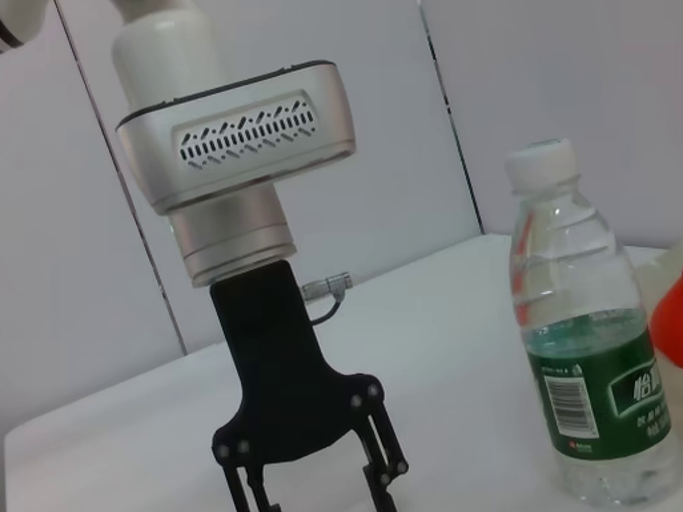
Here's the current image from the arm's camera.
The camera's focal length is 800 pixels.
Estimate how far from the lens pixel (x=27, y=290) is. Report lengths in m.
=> 0.843 m
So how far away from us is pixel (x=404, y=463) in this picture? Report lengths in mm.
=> 419 mm
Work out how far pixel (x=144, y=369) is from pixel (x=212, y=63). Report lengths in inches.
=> 21.9 in
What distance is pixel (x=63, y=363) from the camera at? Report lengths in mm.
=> 862 mm
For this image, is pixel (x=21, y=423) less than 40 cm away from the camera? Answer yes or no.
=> no
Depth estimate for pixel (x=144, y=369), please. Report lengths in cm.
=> 89.0 cm
